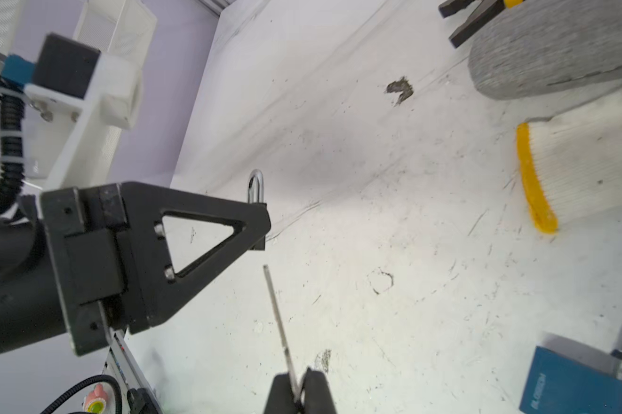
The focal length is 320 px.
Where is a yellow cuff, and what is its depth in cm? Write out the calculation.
Location: (541, 211)
Edges: (517, 128), (549, 233)
Size in pixels = √((549 - 517)² + (233 - 128)²) = 110 px
Physical size ≈ 6.7 cm
Depth = focal length · physical size / size in pixels = 320 · 6.7 / 110 = 19.5 cm
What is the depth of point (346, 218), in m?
0.309
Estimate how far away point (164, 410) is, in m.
0.462
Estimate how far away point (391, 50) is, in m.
0.323
